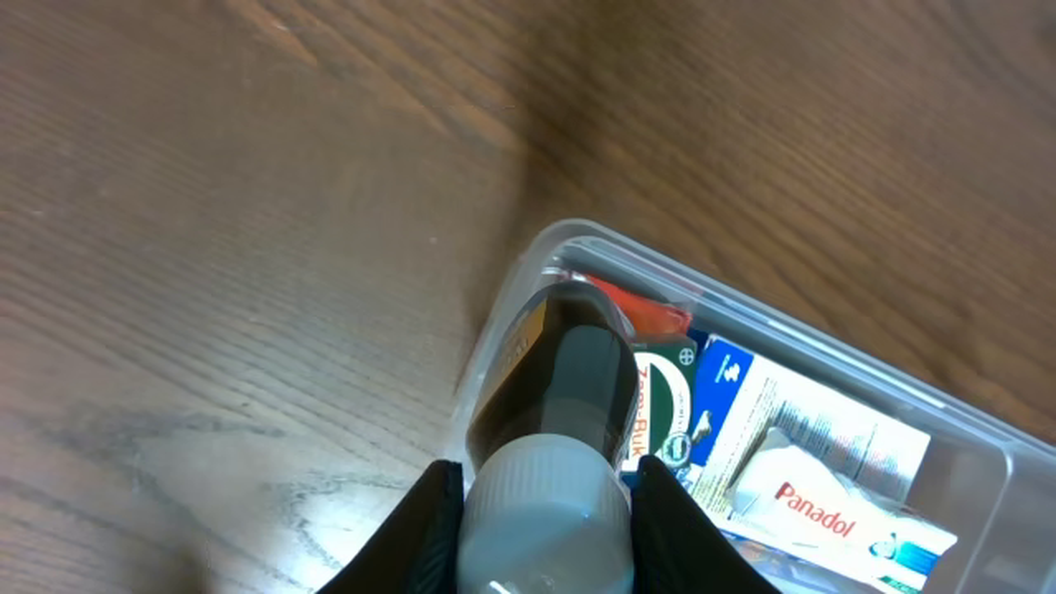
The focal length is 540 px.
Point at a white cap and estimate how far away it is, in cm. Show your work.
Position in the image: (545, 535)
Opposite edges: (464, 513), (629, 513)
Size in pixels = 629 - 464 = 165 px
Real size ~ 2.4 cm
Depth = focal length * real size / size in pixels = 540 * 2.4 / 165 = 7.9 cm
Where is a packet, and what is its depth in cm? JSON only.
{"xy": [809, 513], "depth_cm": 28.3}
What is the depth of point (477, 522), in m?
0.07
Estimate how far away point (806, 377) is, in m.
0.31
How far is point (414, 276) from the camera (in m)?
0.29
